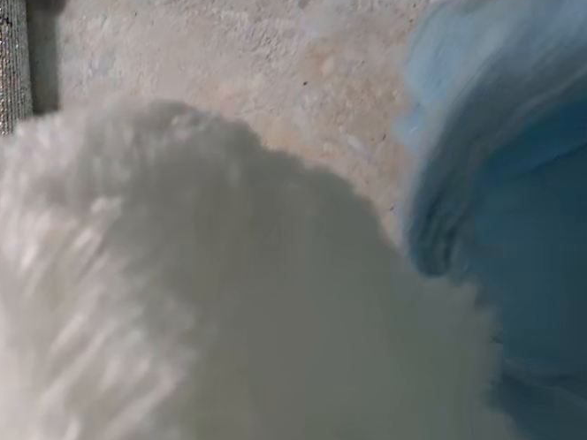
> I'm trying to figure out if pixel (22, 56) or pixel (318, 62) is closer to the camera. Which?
pixel (318, 62)
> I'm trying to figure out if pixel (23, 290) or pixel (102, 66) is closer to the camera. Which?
pixel (23, 290)
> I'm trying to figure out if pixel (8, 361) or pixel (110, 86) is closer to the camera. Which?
pixel (8, 361)
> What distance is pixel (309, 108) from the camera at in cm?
about 24.0 cm
